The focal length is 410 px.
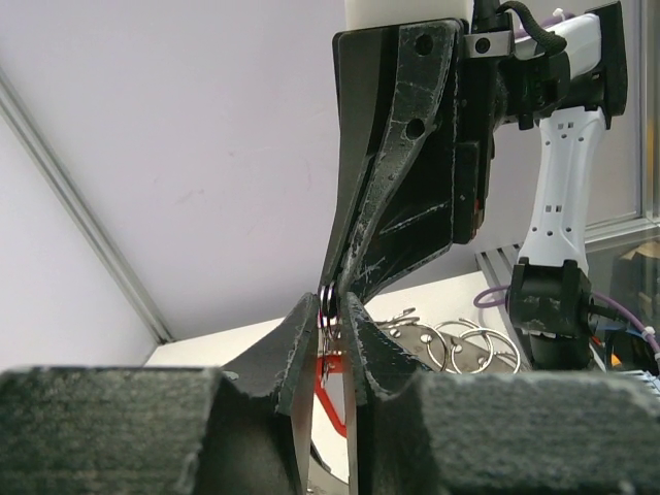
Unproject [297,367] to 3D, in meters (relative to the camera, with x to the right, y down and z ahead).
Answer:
(-0.007, 0.026, 0.091)

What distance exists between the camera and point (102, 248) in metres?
0.830

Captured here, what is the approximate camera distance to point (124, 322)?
847 mm

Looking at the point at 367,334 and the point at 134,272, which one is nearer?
the point at 367,334

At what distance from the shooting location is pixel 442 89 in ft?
0.526

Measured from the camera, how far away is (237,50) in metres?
0.627

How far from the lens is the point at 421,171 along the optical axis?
18.8 centimetres

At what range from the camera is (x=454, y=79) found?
6.55 inches

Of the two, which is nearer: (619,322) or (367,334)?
(367,334)

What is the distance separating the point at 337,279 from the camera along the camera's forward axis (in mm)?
156

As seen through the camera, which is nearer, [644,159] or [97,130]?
[644,159]

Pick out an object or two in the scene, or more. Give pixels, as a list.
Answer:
- keyring [328,299]
- red tag [331,362]

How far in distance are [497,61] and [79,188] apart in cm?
83.6

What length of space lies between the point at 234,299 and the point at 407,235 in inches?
29.05

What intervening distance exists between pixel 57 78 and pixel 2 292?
36.8cm

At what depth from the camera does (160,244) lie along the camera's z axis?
2.720ft

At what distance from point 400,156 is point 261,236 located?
0.647m

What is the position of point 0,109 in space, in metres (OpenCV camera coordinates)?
(-0.576, -0.247, 0.699)
